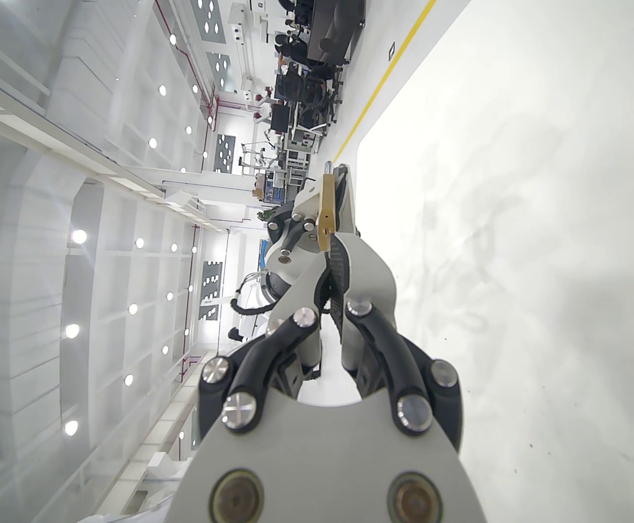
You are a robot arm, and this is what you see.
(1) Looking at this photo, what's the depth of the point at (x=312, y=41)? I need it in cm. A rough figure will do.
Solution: 330 centimetres, roughly.
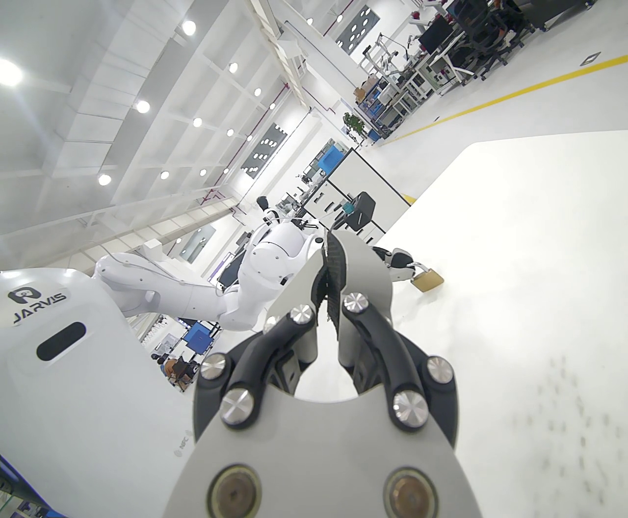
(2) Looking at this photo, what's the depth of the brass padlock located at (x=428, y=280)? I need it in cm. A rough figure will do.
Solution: 40 centimetres, roughly.
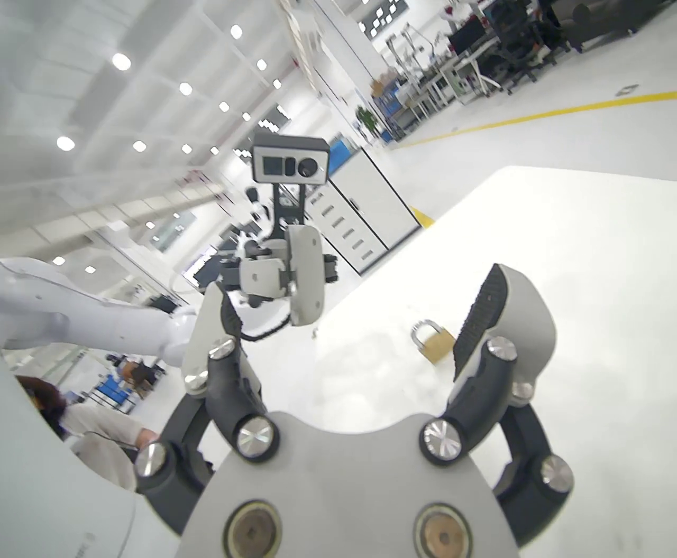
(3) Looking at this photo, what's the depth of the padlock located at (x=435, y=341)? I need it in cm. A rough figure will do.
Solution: 32 centimetres, roughly.
